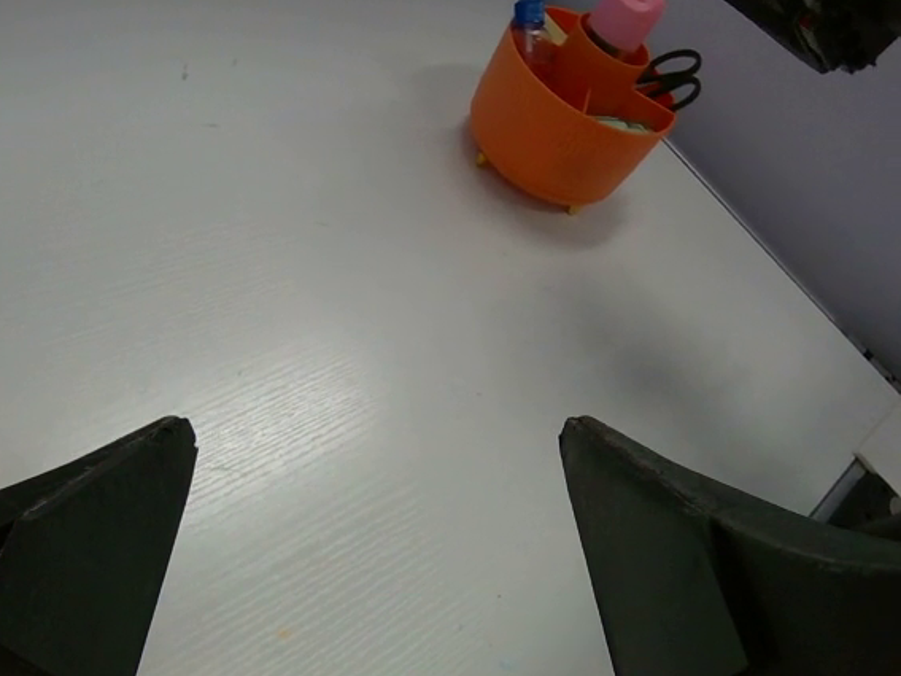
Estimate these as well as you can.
Input: Say whether the arm needs to shift left or right to align with the pink marker at pixel column 630, row 8.
Output: Right.
Input: How far in front of the tool tip does the pink marker at pixel column 630, row 8 sit along the approach axis, ignoring sideways offset? A rough figure will do.
Output: 14 in.
